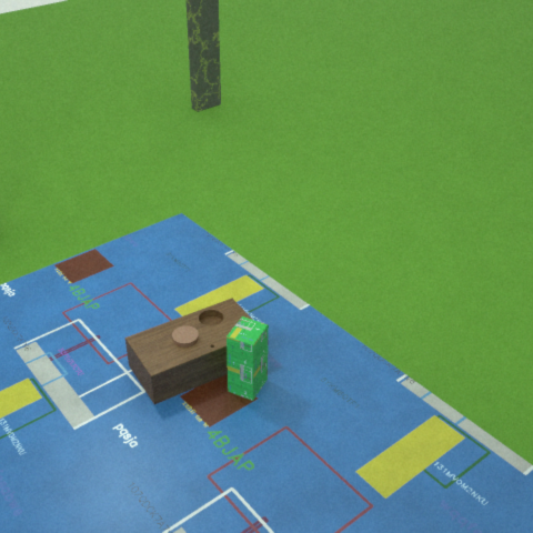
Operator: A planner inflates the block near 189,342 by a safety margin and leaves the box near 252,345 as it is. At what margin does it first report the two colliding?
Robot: ~5 mm
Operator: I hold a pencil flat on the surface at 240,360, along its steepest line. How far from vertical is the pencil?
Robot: ~0°
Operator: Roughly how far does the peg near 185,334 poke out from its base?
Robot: ~7 mm
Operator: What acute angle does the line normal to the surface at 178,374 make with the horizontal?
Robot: ~0°
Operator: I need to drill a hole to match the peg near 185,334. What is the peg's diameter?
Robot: ~34 mm
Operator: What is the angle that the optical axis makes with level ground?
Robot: ~36°
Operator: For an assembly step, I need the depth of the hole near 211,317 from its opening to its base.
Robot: ~11 mm
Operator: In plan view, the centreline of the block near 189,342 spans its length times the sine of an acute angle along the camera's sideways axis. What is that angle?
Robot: ~57°
